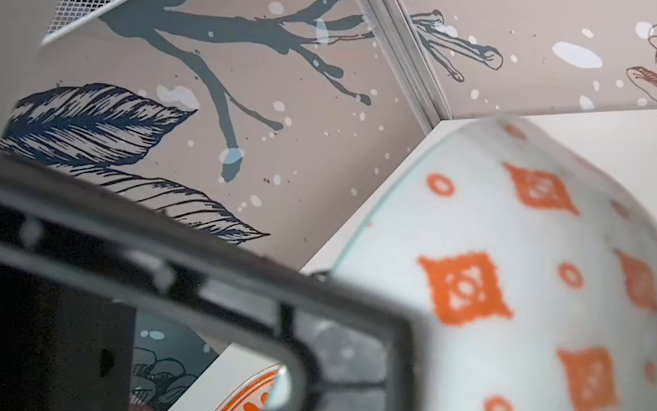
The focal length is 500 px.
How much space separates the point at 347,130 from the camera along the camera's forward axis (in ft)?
2.489

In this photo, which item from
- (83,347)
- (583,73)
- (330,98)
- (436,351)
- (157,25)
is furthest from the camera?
(330,98)

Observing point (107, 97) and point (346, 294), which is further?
point (107, 97)

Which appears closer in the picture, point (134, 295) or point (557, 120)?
point (134, 295)

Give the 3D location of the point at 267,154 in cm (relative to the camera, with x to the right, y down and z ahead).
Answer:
(-6.9, -6.0, 70.3)

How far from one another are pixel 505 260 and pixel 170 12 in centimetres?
63.7

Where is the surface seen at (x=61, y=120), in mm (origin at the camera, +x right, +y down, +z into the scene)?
(-252, -76, 601)

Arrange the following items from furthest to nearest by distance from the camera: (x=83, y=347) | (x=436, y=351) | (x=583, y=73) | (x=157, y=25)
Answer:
(x=157, y=25) → (x=583, y=73) → (x=83, y=347) → (x=436, y=351)

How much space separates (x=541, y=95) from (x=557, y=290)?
0.646 meters

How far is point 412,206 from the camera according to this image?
2.91 inches

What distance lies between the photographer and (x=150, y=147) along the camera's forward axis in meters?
0.640

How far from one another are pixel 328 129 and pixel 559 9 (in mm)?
343

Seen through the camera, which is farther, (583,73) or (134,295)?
(583,73)

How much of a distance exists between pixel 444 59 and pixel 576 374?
0.728 metres

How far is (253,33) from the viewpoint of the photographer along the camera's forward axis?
686mm

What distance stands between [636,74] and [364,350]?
0.591m

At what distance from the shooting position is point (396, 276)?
0.228ft

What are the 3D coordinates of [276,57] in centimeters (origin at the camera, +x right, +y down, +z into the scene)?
(-5.6, -17.4, 70.0)

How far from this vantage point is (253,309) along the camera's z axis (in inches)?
2.66

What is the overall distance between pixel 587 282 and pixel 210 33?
648 mm

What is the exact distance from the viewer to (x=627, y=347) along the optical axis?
2.52 inches

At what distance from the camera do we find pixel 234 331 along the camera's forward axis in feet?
0.217

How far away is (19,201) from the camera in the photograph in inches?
2.78
